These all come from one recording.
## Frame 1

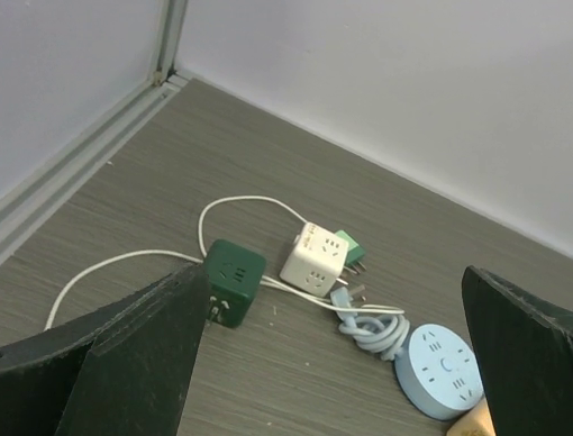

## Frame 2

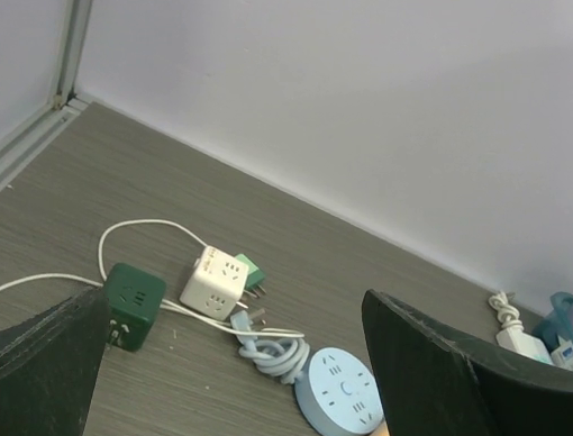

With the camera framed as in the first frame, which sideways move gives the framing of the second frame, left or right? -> Right.
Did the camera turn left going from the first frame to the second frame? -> No.
